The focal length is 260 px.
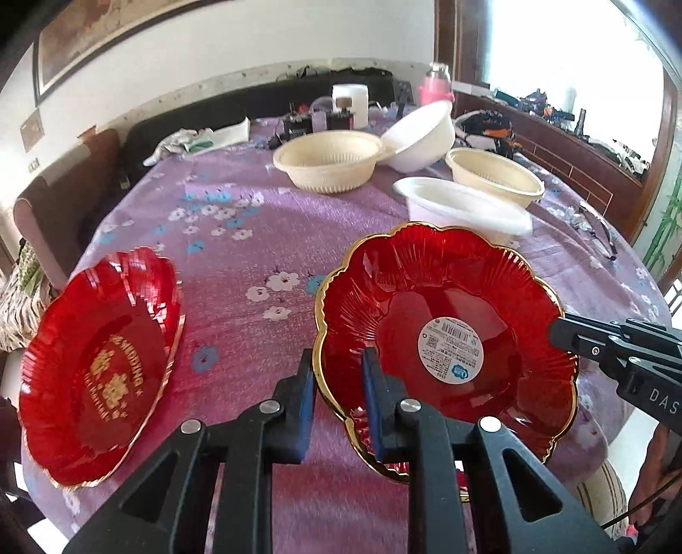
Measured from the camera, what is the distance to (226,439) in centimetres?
6.3

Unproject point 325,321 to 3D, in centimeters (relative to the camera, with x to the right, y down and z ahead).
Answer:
(-0.7, 1.6, 12.4)

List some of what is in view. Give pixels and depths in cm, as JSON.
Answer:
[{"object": "gold-edged red plate", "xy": [448, 324], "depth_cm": 15.1}, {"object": "purple floral tablecloth", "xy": [239, 264], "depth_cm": 22.7}]

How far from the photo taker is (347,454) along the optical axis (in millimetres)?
119

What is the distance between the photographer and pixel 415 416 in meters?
0.07

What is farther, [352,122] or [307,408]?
[352,122]

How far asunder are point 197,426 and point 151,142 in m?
1.78

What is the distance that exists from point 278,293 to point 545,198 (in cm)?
45.9

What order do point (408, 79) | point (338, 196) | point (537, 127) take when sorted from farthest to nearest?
point (408, 79) → point (537, 127) → point (338, 196)

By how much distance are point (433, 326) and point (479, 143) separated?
0.48 metres

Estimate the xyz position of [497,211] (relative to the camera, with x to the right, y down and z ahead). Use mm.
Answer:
(160, -76, 223)

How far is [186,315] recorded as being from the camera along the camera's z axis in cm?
18.7

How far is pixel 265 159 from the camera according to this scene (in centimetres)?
41.5

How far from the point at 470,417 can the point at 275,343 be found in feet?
0.42

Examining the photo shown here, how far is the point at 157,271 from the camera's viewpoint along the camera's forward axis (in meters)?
0.17

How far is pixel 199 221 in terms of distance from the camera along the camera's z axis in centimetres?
28.6

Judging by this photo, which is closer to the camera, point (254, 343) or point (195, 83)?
point (254, 343)

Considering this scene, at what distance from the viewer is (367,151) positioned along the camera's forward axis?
1.097 ft
